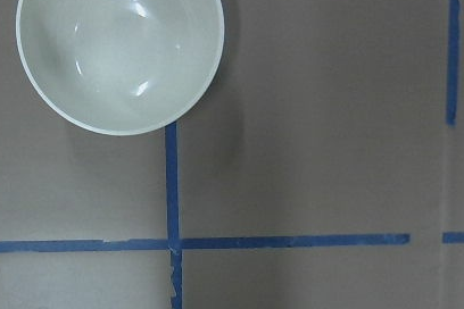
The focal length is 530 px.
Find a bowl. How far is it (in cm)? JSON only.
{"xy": [122, 23], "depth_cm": 44.2}
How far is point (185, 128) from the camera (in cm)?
45.7
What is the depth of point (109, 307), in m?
0.470
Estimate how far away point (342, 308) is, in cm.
47.2
